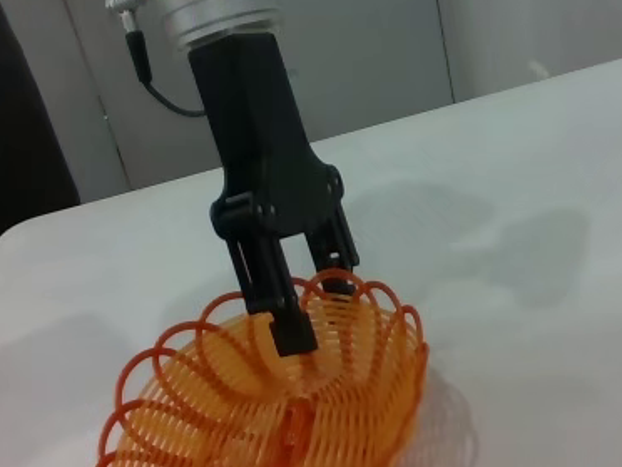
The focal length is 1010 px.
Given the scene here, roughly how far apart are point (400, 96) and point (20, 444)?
166.7 cm

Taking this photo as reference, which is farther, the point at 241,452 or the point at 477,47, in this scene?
the point at 477,47

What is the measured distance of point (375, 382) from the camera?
17.69 inches

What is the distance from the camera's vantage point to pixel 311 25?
2001mm

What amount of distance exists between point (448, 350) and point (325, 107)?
1605mm

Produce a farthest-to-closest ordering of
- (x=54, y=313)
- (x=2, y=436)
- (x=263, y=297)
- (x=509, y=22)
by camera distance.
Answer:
(x=509, y=22), (x=54, y=313), (x=2, y=436), (x=263, y=297)

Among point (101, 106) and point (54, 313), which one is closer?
point (54, 313)

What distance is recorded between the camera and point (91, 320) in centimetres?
62.3

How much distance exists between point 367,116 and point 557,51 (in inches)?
28.39

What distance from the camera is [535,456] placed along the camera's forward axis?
446 millimetres

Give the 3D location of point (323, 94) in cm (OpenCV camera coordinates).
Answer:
(2.6, -28.6, 208.1)

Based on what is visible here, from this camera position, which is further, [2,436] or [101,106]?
[101,106]

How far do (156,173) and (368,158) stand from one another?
1.278 m

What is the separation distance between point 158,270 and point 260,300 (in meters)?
0.244

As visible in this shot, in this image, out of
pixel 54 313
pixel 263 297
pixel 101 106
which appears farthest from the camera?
pixel 101 106

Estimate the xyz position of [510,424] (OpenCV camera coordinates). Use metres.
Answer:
(0.093, 0.088, 0.467)

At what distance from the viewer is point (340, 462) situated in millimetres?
415

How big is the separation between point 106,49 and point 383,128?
1151mm

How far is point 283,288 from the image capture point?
1.415 ft

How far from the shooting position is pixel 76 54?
6.007ft

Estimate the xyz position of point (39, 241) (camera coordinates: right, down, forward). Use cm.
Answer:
(-19.3, 0.6, 73.6)

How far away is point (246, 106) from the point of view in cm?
41.7

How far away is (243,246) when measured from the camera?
0.425 metres
